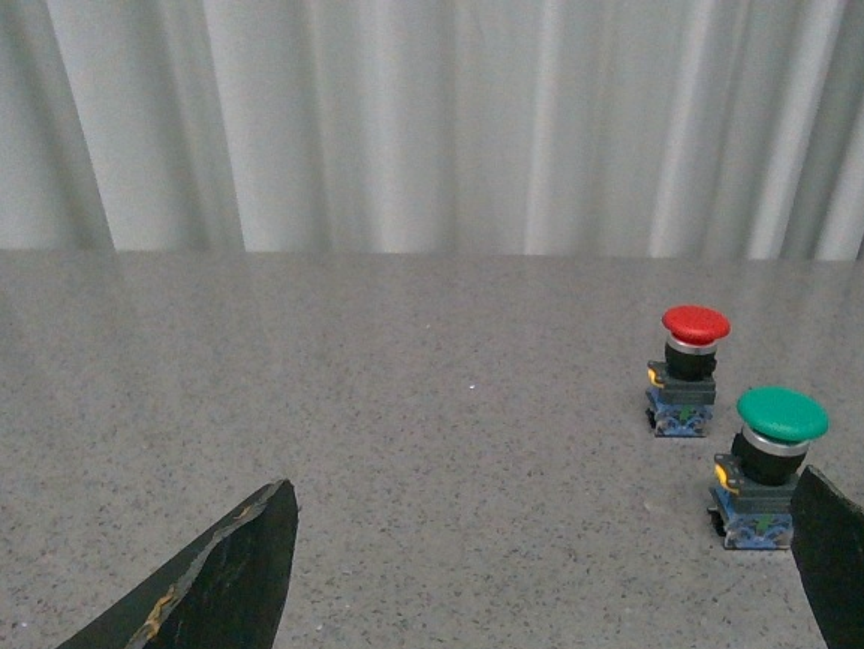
Along the approach axis, how far is the red-capped button seen at column 694, row 325 ahead of the jaws? Use a full sentence.
=> For the fingertips to be even with the red-capped button seen at column 694, row 325, the arm must advance 229 millimeters.
would 100 millimeters of forward travel leave the gripper short of the green button seen at column 780, row 412
Write 1 for yes and 0 for no.
=> 1
Is the gripper more to the left than the red-capped button seen at column 694, row 325 is? Write 1 for yes and 0 for no.
=> 1
